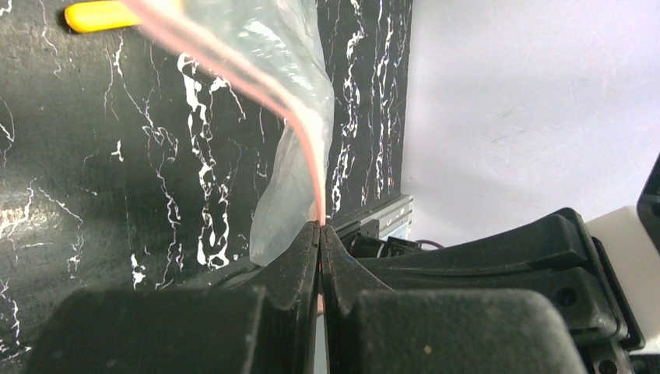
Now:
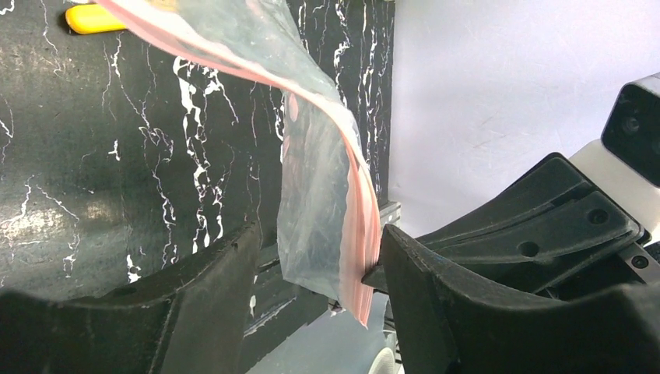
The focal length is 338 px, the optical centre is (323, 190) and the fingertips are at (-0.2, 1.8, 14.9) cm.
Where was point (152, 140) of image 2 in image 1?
[156, 140]
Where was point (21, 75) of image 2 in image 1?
[20, 77]
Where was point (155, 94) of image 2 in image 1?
[159, 93]
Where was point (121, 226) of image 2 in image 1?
[125, 226]
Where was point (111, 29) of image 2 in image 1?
[113, 27]
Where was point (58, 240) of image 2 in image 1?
[62, 242]
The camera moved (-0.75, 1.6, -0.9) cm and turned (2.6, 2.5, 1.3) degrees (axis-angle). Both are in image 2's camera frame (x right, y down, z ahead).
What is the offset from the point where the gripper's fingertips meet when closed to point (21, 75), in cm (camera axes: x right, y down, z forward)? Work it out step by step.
Match in image 1: (20, 77)
Lens distortion: small
With the camera's turn undone = (20, 77) rotated by (-2.6, -2.5, -1.3) degrees = (-6, 97)
Disparity in x = -6 - 21 = -27 px
Pixels from centre = -6 - 323 = -329 px
Depth = (focal length · move right - pixels from centre · move ahead) / disparity = (338 · (-0.75) - (-329) · (-0.9)) / (-27) = (-253.5 - 296.1) / (-27) = -549.6 / (-27) = 20.4 cm
Right of the camera ≈ -18.6 cm
Down from the camera ≈ -7.1 cm
Offset = (right, down, depth) - fingertips = (-18.6, -7.1, 20.4) - (-0.2, 1.8, 14.9) = (-18.4, -8.9, 5.5) cm
Between the fingers? no
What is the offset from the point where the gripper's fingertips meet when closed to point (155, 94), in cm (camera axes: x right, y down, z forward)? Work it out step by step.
Match in image 1: (159, 93)
Lens distortion: small
With the camera's turn undone = (159, 93) rotated by (-2.6, -2.5, -1.3) degrees = (140, 111)
Disparity in y = 111 - 94 = 17 px
Pixels from centre = 111 - 190 = -79 px
Depth = (focal length · move down - pixels from centre · move ahead) / disparity = (338 · 1.6 - (-79) · (-0.9)) / 17 = (540.8 - 71.1) / 17 = 469.7 / 17 = 27.6 cm
Right of the camera ≈ -13.9 cm
Down from the camera ≈ -7.9 cm
Offset = (right, down, depth) - fingertips = (-13.9, -7.9, 27.6) - (-0.2, 1.8, 14.9) = (-13.7, -9.7, 12.7) cm
Between the fingers? no
